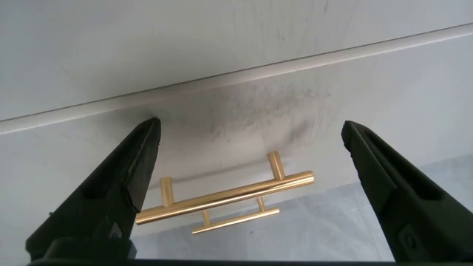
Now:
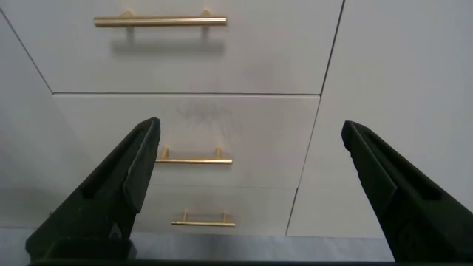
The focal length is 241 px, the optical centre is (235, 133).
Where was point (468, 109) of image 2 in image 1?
out of view
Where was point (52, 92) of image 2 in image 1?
out of view
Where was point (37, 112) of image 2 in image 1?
out of view
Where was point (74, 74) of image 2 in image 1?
out of view
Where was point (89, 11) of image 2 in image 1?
out of view
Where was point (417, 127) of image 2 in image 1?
out of view
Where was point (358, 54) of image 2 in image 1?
out of view
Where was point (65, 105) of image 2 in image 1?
out of view
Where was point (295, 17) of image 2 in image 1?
out of view
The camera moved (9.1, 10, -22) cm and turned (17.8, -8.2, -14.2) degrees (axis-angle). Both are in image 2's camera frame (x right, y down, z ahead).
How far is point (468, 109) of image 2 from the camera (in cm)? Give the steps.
Match in image 1: out of view, so can't triangulate
Estimated depth ≈ 34.4 cm
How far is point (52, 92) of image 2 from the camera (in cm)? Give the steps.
Match in image 1: out of view, so can't triangulate
Estimated depth ≈ 33.7 cm
